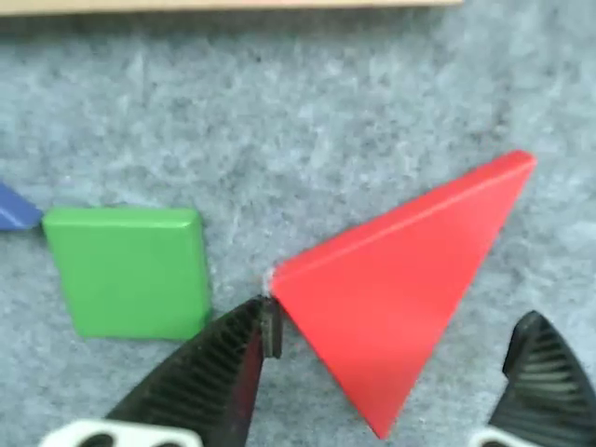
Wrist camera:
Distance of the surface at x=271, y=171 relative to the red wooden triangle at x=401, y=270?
around 0.039m
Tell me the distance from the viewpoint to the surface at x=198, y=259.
around 0.102m
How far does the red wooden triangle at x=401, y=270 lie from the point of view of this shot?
around 0.102m
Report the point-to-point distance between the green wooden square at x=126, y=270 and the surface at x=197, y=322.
around 0.022m
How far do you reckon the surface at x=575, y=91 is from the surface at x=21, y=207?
around 0.128m
